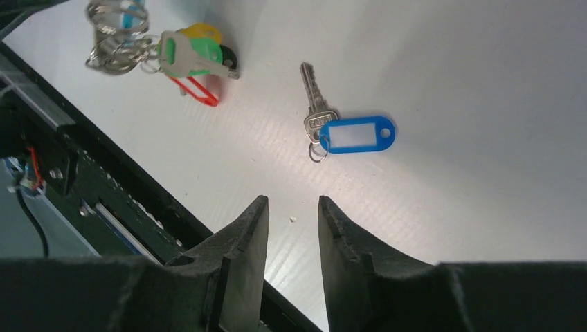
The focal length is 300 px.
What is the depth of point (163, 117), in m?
0.265
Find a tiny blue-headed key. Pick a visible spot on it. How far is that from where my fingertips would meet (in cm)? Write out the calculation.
Where the fingertips would meet: at (292, 200), depth ≈ 14.9 cm
Tiny blue-headed key: at (353, 135), depth ≈ 19.2 cm
Forward = object depth − fingertip depth = 19.2 − 14.9 = 4.3 cm
Right of the fingertips ≈ 3.9 cm
Down from the fingertips ≈ -3.7 cm
Total distance = √(forward² + right² + down²) = √(4.3² + 3.9² + (-3.7)²) = 6.9 cm
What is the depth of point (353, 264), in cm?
6.7
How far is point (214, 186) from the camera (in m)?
0.259
